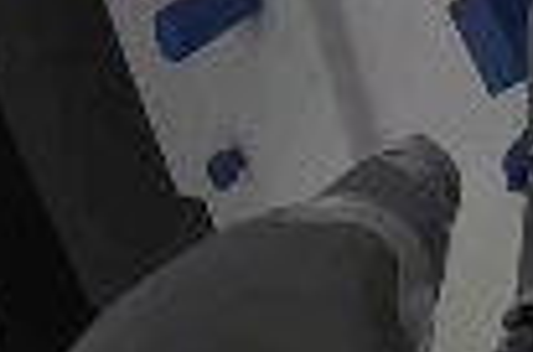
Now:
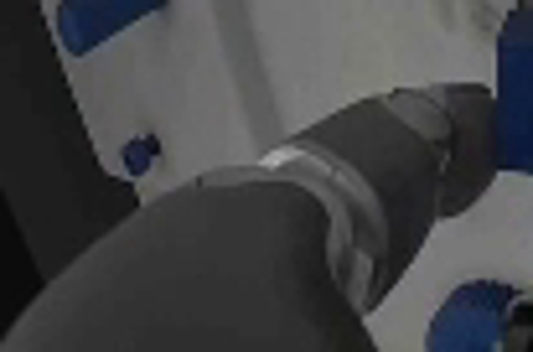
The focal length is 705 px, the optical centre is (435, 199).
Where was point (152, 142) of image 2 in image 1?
[237, 154]
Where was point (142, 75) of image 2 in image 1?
[228, 88]
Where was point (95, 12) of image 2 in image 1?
[193, 19]
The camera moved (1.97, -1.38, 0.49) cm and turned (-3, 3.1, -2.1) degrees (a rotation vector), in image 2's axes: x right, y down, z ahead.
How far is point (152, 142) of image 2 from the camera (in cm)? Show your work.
In image 1: (237, 154)
Lens distortion: too large to triangulate
Depth ~ 27.1 cm
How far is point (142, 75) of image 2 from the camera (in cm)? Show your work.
In image 1: (228, 88)
Lens distortion: too large to triangulate
Depth ~ 25.8 cm
